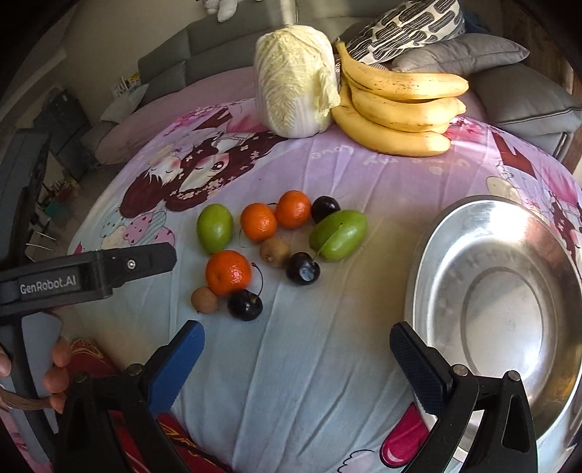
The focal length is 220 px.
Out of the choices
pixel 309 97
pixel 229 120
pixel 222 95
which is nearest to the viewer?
pixel 309 97

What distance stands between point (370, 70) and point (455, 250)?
227 mm

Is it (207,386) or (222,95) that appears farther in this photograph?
(222,95)

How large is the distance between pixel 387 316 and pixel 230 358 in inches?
5.04

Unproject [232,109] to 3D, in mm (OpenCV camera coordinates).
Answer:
(-148, -346, 428)

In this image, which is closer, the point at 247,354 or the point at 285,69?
the point at 247,354

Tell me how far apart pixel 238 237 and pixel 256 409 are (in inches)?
6.41

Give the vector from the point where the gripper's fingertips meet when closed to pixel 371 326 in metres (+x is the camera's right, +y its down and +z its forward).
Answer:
(0.056, 0.015, 0.025)

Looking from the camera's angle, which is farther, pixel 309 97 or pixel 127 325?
pixel 309 97

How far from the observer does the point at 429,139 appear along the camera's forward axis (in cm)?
22.2

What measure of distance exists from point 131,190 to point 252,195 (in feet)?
0.943

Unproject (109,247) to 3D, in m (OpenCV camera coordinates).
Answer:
(-0.305, -0.015, 0.273)

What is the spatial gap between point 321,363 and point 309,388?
2.0cm

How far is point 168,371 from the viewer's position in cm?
6.7

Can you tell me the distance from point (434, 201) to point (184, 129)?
0.533 meters

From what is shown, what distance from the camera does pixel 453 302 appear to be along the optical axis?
147 mm

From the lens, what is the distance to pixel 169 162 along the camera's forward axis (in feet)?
1.122

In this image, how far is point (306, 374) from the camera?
0.146 metres

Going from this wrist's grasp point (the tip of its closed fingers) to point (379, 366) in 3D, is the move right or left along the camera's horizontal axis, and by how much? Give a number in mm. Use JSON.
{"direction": "right", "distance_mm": 58}

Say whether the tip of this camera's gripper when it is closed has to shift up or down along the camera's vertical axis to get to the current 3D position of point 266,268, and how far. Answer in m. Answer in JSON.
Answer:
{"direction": "up", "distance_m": 0.026}

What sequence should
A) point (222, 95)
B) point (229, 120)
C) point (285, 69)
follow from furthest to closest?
point (222, 95) → point (229, 120) → point (285, 69)

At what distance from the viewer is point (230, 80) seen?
0.711 meters

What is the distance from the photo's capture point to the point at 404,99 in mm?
208

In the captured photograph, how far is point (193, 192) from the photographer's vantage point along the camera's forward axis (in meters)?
0.291

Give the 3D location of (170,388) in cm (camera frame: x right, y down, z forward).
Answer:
(-4.8, 5.1, 6.5)

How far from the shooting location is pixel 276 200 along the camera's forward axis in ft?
0.782

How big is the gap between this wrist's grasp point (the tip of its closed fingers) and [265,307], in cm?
5.7
